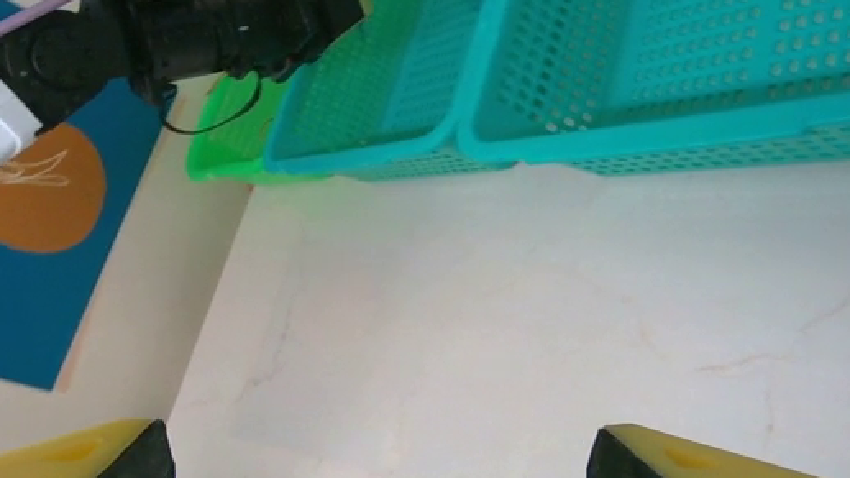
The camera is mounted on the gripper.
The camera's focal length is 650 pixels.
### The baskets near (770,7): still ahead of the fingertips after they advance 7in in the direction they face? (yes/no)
Yes

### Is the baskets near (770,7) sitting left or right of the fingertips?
Right

